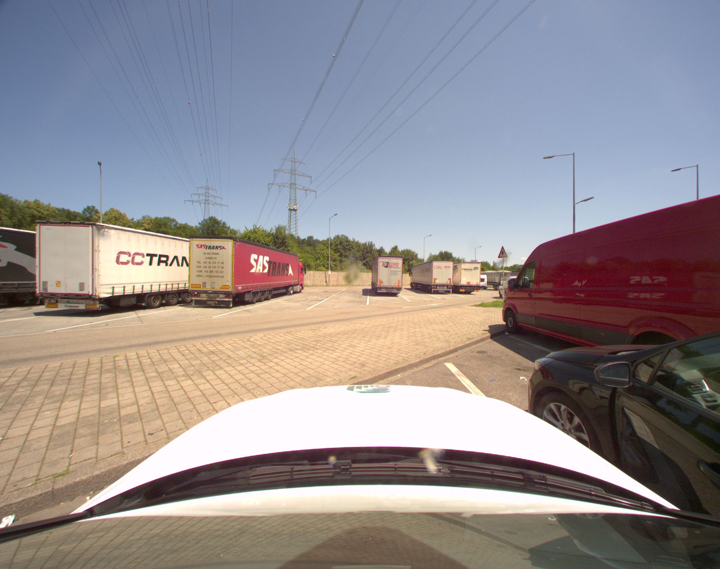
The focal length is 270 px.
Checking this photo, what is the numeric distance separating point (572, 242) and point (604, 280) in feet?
4.04

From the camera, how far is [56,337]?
7857mm

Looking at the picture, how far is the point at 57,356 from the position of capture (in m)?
5.61

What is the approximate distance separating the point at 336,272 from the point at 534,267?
147 feet

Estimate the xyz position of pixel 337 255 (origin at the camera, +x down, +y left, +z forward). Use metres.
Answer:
(-5.42, 5.59, 54.07)

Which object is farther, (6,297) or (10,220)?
(10,220)

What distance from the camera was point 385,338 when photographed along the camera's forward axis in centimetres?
683

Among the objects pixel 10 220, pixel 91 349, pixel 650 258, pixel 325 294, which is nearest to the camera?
pixel 650 258

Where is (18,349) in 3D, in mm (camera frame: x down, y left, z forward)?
(1551, 8160, 6346)

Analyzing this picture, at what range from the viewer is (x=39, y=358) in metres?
5.38

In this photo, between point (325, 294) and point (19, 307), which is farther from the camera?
point (325, 294)

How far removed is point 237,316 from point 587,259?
43.4 feet

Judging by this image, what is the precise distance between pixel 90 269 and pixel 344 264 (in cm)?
4392

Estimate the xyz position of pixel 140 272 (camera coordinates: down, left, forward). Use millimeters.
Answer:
(-509, 11349, 13632)

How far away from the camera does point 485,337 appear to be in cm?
721

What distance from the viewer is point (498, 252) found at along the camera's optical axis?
17.2 m

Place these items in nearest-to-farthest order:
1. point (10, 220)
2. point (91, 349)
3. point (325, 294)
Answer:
point (91, 349) < point (325, 294) < point (10, 220)

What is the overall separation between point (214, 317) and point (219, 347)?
736 cm

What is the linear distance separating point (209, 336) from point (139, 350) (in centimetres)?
216

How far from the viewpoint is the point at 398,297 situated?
26195 millimetres

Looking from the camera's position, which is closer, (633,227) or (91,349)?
(633,227)

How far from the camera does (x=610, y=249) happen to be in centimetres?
451

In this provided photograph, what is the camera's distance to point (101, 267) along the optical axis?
11688 mm
